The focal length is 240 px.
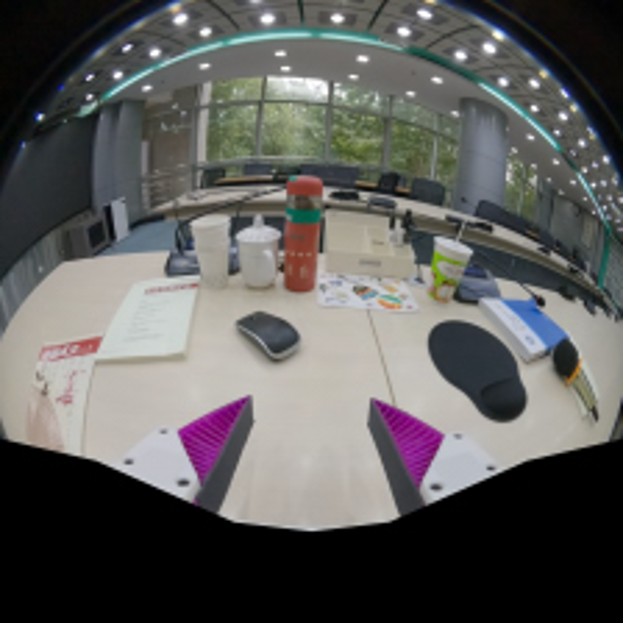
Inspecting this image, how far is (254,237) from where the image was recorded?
420mm

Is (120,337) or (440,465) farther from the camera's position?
(120,337)

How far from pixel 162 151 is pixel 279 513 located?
19.719 feet

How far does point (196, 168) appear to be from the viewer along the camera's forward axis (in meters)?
4.02

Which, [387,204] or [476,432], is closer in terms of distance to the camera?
[476,432]

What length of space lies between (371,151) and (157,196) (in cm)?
489.2

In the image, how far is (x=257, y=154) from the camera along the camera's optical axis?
4290 mm

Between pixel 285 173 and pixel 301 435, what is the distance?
2.90 m

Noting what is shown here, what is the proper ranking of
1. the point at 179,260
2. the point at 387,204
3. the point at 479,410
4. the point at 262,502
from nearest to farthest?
the point at 262,502
the point at 479,410
the point at 179,260
the point at 387,204

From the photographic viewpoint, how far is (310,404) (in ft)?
0.91

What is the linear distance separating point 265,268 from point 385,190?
273.8cm

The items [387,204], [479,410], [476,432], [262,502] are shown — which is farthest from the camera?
[387,204]

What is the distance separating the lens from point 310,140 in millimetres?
4210

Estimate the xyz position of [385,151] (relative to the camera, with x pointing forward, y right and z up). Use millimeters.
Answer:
(4392, 1633, 3543)

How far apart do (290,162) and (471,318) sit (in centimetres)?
519.1

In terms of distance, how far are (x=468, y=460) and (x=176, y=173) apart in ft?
19.05

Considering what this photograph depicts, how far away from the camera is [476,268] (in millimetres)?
561

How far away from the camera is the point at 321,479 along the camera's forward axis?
19.8 cm

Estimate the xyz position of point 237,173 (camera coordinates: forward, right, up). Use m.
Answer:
(4.473, -1.593, 2.944)

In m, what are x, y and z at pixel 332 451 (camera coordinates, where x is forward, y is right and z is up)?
(0.225, 0.022, -0.149)

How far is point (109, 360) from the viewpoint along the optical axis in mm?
275

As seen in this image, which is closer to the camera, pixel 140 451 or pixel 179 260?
pixel 140 451

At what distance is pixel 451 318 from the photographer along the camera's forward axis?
1.481 feet
